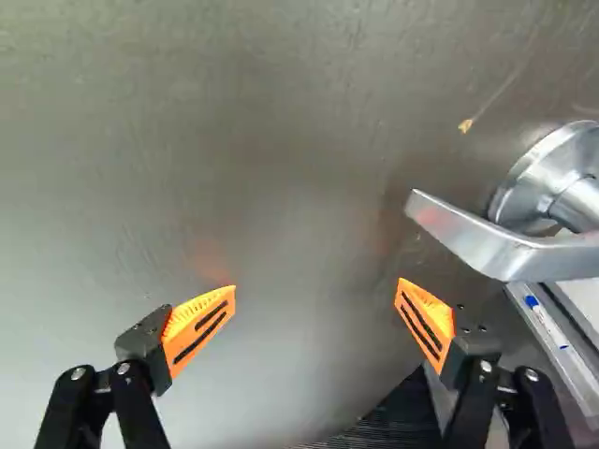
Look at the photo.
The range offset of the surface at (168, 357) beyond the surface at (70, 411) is 3.3 centimeters.
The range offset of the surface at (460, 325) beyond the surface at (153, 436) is 3.9 centimeters.
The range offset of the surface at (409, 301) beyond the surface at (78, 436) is 8.6 centimeters.
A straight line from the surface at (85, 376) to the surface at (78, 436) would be 2.8 centimeters long.
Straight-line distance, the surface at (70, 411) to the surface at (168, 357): 3.9 centimeters.
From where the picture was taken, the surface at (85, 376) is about 9.4 centimeters away.
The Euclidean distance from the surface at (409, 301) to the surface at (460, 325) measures 4.7 centimeters.
